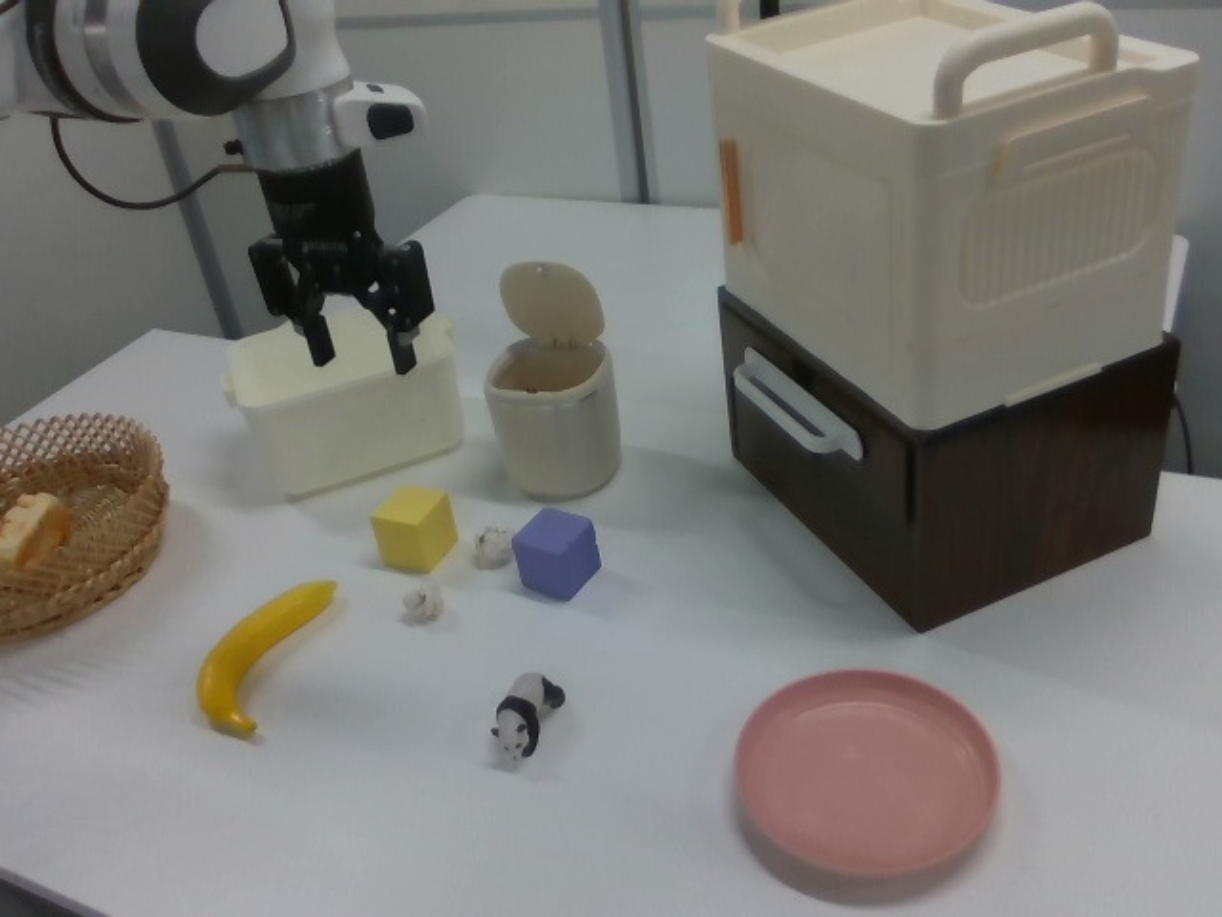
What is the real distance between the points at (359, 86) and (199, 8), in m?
0.158
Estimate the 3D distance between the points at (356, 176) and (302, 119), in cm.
6.1
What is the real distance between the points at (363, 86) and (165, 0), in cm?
17.4
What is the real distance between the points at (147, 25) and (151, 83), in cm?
3.2
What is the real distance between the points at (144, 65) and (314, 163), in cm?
15.2
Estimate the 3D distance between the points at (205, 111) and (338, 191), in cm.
12.6
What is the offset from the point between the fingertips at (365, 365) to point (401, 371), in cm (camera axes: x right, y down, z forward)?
3.4, 0.7, -2.7
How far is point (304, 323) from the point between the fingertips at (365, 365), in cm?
5.7
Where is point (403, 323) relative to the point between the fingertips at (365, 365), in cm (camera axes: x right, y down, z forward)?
3.9, -2.8, -4.9
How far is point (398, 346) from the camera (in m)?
0.886
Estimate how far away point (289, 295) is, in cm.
92.6
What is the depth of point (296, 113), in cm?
77.7
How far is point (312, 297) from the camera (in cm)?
89.5
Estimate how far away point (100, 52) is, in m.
0.683
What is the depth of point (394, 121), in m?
0.814
